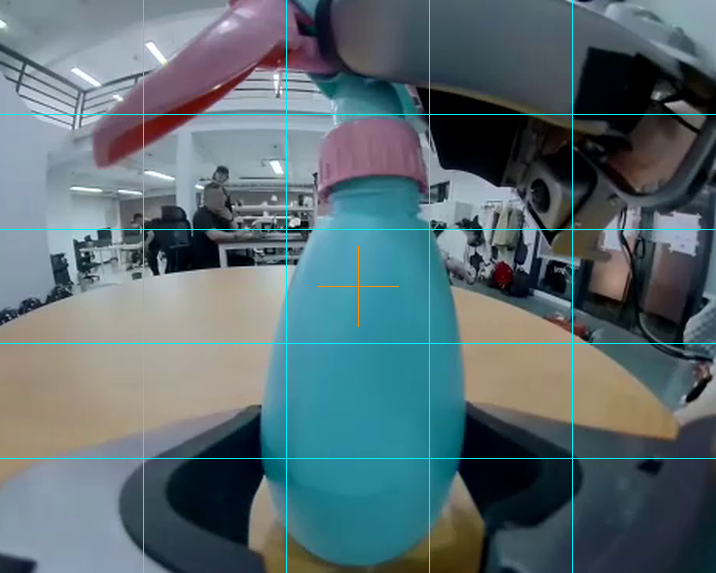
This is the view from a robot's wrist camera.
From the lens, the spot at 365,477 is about 5.2 cm away.
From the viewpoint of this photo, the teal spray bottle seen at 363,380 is 5.6 cm away.
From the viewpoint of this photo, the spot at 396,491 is 5.2 cm away.
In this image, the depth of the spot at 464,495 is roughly 9.1 cm.
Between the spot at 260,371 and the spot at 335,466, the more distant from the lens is the spot at 260,371.
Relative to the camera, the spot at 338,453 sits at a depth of 5.4 cm.
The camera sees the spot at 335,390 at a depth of 5.6 cm.
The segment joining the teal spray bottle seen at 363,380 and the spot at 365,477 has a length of 2.8 cm.
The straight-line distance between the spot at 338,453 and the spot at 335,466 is 0.4 cm.
